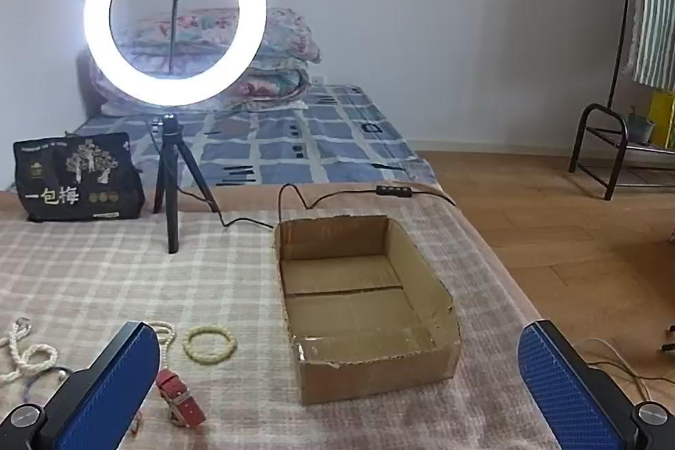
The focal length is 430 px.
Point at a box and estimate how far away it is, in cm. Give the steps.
Position in the image: (373, 322)
Edges: (286, 314), (446, 289)
Span in the image = sqrt((446 - 286)**2 + (314 - 289)**2) = 162 px
Actual span ~ 18.8 cm
Distance from the camera = focal length * actual span / span in the image = 430 * 18.8 / 162 = 49.9 cm
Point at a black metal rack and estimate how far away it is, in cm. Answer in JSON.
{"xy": [616, 137], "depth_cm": 170.8}
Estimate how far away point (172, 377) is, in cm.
33.6
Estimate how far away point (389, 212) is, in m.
0.742
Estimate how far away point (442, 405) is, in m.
0.383
